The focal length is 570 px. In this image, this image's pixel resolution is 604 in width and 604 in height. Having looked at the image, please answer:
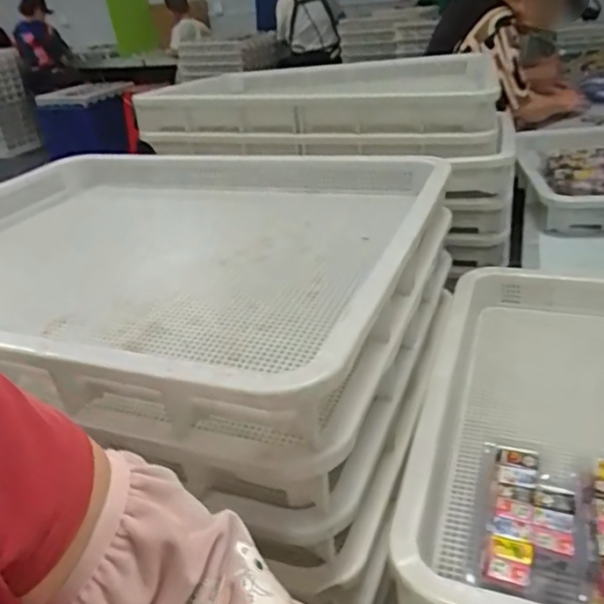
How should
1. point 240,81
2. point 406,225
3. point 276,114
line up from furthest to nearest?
point 240,81
point 276,114
point 406,225

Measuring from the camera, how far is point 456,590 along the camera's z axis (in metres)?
0.366

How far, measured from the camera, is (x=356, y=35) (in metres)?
2.645

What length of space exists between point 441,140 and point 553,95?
100.8 cm

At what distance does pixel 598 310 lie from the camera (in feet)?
2.316

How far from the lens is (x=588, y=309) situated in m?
0.709

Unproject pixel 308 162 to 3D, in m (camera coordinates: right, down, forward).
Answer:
(0.009, -0.200, 0.818)

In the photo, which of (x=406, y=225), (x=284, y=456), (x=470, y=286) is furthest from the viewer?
(x=470, y=286)

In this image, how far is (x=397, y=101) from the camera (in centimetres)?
93.6

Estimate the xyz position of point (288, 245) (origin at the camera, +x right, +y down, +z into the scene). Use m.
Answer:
(-0.015, -0.062, 0.625)

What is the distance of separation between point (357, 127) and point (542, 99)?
3.102ft

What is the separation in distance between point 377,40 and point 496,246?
1782mm

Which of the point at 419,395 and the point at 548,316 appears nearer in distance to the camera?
the point at 419,395

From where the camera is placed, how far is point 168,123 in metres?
0.988

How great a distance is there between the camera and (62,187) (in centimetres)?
85.5

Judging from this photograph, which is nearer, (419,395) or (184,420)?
(184,420)

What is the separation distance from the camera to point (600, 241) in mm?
972

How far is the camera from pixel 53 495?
249mm

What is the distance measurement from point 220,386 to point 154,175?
0.645 m

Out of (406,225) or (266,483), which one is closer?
(266,483)

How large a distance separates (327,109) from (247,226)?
0.364 meters

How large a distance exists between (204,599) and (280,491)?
0.436 ft

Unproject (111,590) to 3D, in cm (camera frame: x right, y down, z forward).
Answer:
(-8.8, 13.4, 26.4)
